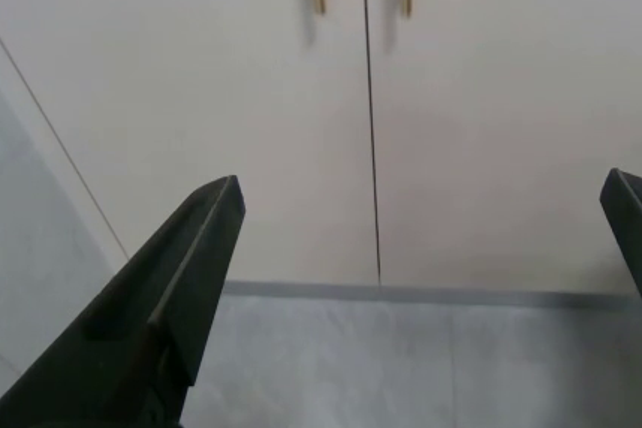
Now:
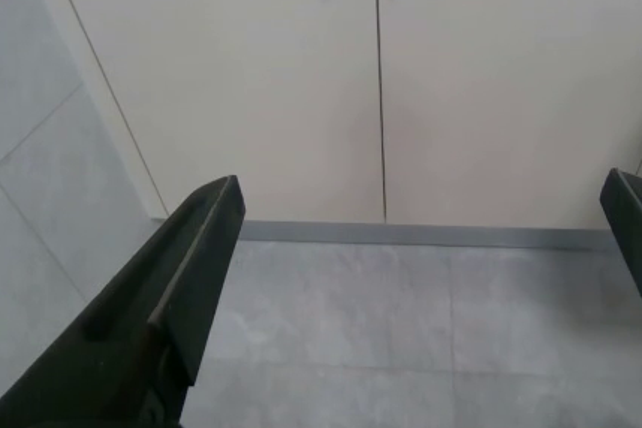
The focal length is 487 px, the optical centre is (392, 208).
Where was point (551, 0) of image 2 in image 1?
[576, 56]
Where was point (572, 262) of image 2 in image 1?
[587, 324]
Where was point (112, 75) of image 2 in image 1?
[63, 132]
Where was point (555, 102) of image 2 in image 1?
[576, 165]
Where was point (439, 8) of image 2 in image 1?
[442, 63]
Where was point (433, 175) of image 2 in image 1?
[434, 238]
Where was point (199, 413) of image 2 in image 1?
out of view
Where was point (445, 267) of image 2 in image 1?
[446, 329]
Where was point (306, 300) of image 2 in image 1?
[291, 368]
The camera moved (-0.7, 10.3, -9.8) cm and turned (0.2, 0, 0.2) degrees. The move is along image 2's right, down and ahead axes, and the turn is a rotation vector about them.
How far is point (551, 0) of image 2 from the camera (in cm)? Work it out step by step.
Same point in image 1: (576, 56)
Lens distortion: small
Without the rotation = (576, 56) rotated by (-0.2, 0, -0.2) degrees = (575, 57)
Shift in y = 57 - 0 = 57 px
Pixels from centre = 57 - 208 = -151 px
Depth = (focal length * move down - pixels from centre * move ahead) / shift = (487 * 10.3 - (-151) * (-9.8)) / 57 = (5016.1 - 1479.8) / 57 = 3536.3 / 57 = 62.0 cm
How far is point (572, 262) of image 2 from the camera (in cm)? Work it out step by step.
Same point in image 1: (587, 324)
Lens distortion: small
Without the rotation = (587, 324) rotated by (-0.2, 0, -0.2) degrees = (588, 325)
Shift in y = 325 - 262 = 63 px
Pixels from centre = 325 - 208 = 117 px
Depth = (focal length * move down - pixels from centre * move ahead) / shift = (487 * 10.3 - 117 * (-9.8)) / 63 = (5016.1 - (-1146.6)) / 63 = 6162.7 / 63 = 97.8 cm
